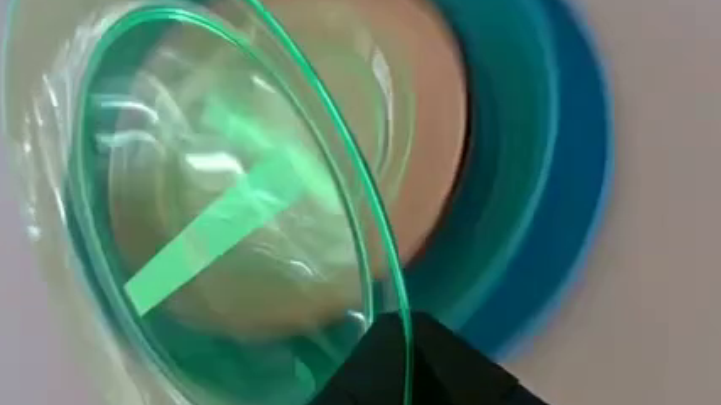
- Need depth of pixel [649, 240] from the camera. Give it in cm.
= 23.1
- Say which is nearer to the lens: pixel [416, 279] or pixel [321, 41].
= pixel [416, 279]
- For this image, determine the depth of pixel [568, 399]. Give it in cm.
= 22.1
